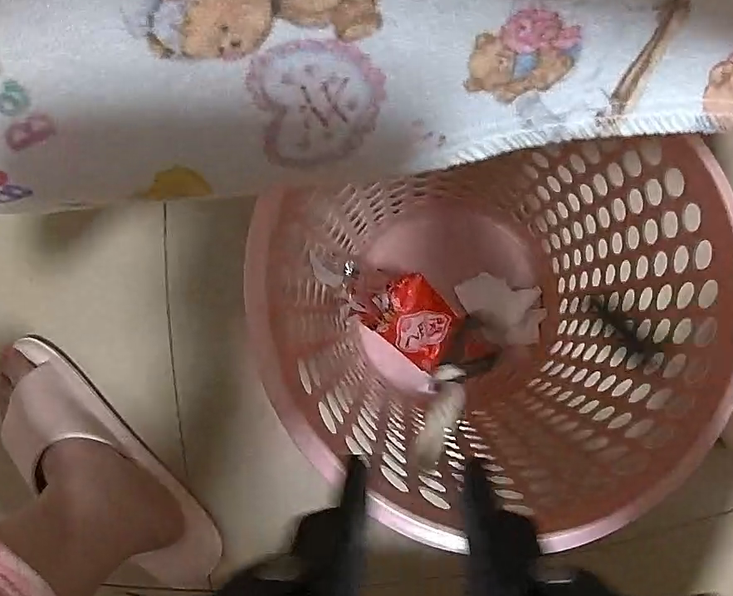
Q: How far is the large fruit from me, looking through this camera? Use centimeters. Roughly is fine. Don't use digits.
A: no large fruit in view
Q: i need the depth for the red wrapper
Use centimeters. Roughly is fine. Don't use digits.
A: thirty-eight centimetres
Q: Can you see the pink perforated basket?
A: yes
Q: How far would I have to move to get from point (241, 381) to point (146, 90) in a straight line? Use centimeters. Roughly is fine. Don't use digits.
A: thirty-seven centimetres
